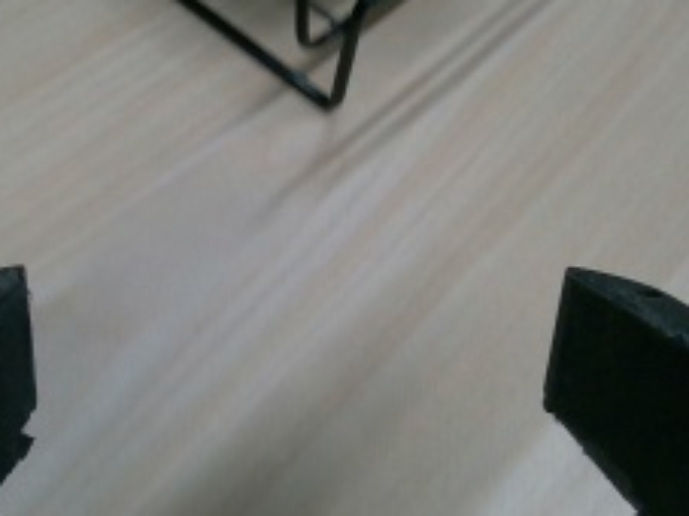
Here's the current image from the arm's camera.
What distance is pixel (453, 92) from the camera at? roughly 21.6 cm
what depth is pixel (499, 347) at roughly 17.5 cm
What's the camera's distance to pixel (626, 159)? roughly 21.4 cm
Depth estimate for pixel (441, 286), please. roughly 18.0 cm
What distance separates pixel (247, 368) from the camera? roughly 15.9 cm
